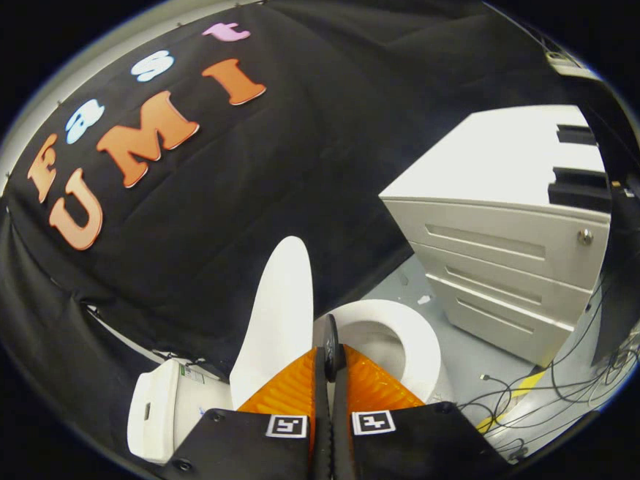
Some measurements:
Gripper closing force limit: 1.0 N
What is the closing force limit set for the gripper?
The gripper's closing force limit is 1.0 N.
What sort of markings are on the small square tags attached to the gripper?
They carry blocky black-and-white patterns, like printed fiducial markers.
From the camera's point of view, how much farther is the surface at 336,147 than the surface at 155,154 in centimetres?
27.6
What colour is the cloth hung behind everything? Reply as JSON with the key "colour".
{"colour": "black"}
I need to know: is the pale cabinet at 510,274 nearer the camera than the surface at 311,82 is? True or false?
true
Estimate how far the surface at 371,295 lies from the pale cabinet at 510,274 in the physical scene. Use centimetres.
106.1
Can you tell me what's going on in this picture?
A gripper with orange fingers faces a white toilet with its lid up, beside a pale drawer cabinet and in front of a dark cloth decorated with letters.
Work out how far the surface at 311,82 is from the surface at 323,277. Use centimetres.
115.5
